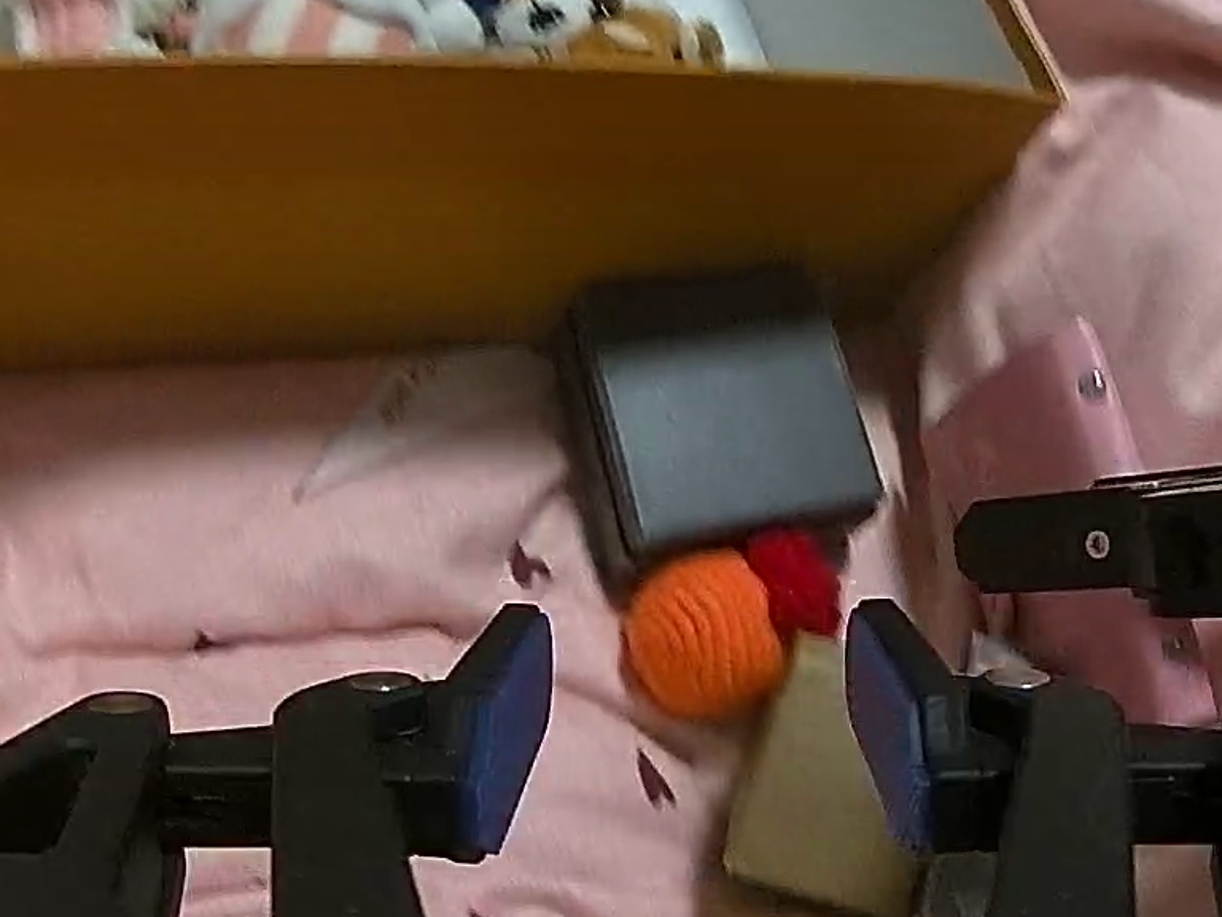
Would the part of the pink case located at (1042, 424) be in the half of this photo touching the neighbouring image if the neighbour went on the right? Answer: Yes.
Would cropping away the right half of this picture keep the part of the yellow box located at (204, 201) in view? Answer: Yes.
